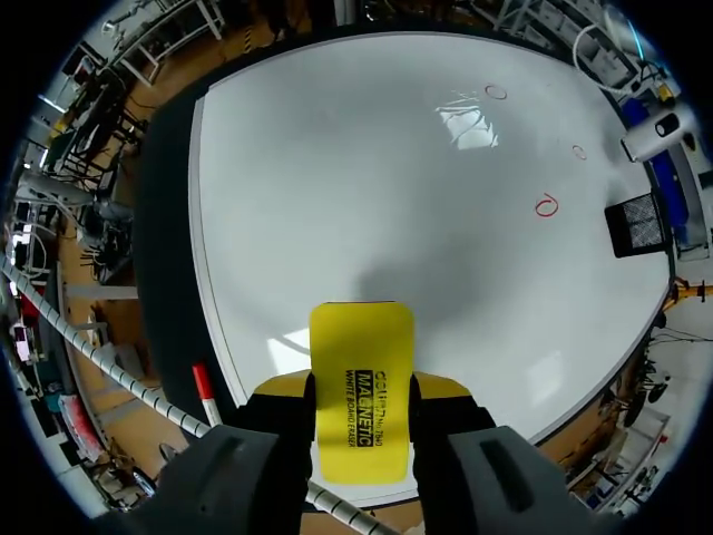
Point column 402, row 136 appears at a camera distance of 19.3 centimeters.
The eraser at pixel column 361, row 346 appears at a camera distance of 9.6 centimeters.
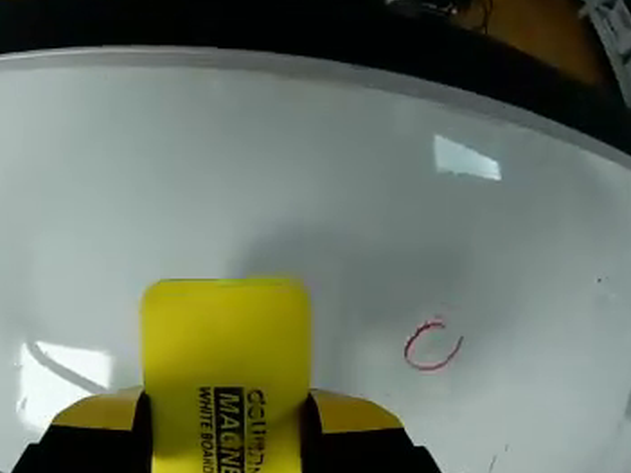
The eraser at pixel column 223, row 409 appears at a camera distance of 9.1 centimeters.
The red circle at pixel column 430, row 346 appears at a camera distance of 20.1 centimeters.
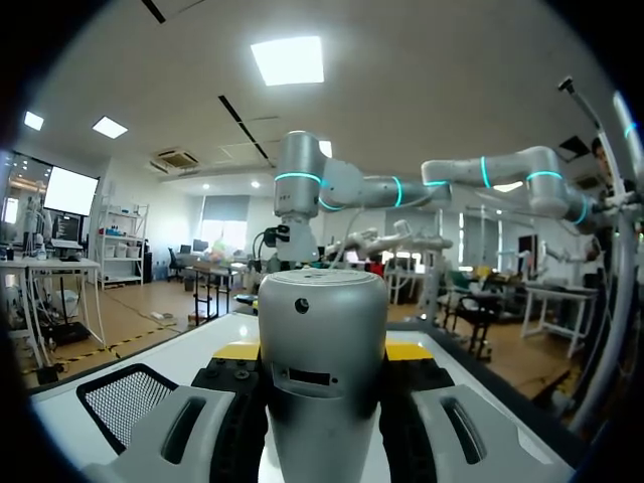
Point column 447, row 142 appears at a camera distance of 235.8 centimeters.
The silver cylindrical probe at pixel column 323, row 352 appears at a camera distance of 6.5 centimeters.
